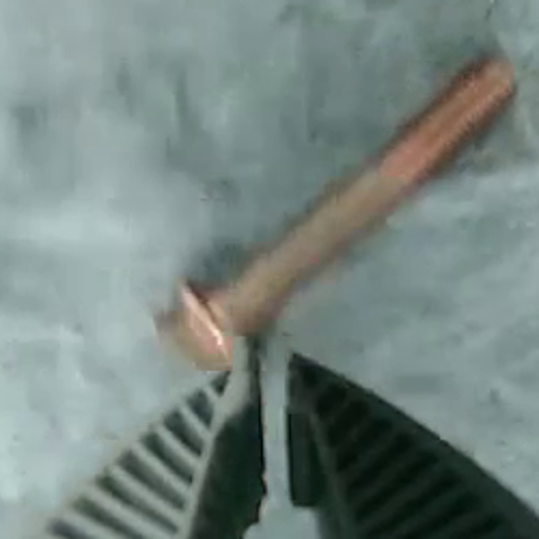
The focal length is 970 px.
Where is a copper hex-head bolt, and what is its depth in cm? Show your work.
Pixel: (205, 322)
Edges: (179, 348), (490, 59)
Span in the image = sqrt((490 - 179)^2 + (348 - 59)^2) = 425 px
Real span: about 7.7 cm
Distance from the camera = focal length * real span / span in the image = 970 * 7.7 / 425 = 17.6 cm
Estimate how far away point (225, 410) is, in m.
0.115
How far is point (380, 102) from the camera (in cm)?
17.7
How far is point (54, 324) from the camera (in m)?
0.179
